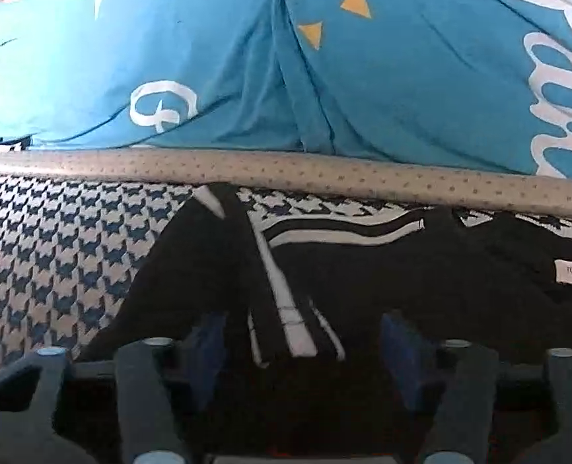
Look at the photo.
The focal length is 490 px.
In this photo, of the point at (345, 46) and the point at (47, 154), the one closer to the camera is the point at (345, 46).
Measured point to point, the point at (345, 46) and the point at (571, 65) are 5 in apart.
The distance between the lens and the point at (14, 94) is 18 in.
The depth of the point at (365, 249) is 9 in.
Given the point at (455, 135) and the point at (507, 347), the farther one from the lens is the point at (455, 135).
The segment joining the point at (507, 347) and the point at (14, 94) has a length of 20 in.
